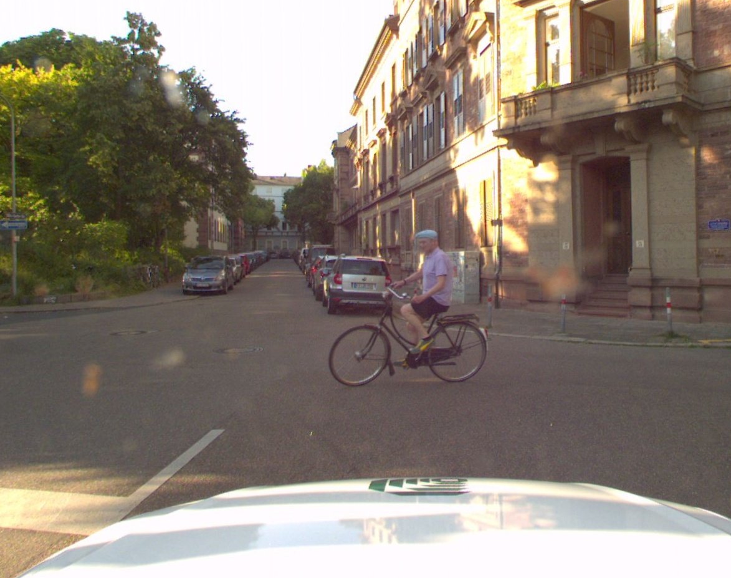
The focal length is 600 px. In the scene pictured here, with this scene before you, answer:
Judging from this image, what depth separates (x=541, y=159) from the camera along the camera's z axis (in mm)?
15591

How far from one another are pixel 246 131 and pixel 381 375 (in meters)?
29.7

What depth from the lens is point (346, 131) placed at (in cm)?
6738

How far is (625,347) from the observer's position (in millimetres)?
10223

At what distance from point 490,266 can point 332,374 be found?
11.3 m

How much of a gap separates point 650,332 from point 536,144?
6.18 meters

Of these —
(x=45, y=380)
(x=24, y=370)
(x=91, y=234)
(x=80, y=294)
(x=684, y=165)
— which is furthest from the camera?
(x=91, y=234)

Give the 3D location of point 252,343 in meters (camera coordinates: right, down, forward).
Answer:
(-1.90, 0.89, 10.65)

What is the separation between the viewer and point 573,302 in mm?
15009

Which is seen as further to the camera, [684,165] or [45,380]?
[684,165]

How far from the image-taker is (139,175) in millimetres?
29707

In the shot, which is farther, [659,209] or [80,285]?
[80,285]

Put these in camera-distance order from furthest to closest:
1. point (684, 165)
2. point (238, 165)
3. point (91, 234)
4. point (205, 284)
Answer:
point (238, 165)
point (91, 234)
point (205, 284)
point (684, 165)

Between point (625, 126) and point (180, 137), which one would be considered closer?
point (625, 126)

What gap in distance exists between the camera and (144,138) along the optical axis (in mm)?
33354

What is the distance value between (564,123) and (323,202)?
66211mm

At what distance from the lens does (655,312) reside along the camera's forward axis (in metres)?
13.5

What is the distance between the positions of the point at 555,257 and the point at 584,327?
10.7 feet

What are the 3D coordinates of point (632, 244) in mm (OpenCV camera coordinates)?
(6284, -1032, 13691)

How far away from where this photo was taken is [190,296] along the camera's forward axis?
2454 cm

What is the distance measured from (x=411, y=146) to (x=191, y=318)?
630 inches

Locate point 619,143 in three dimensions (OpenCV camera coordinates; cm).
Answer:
(611, -346, 1386)

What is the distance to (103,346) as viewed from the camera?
35.2ft
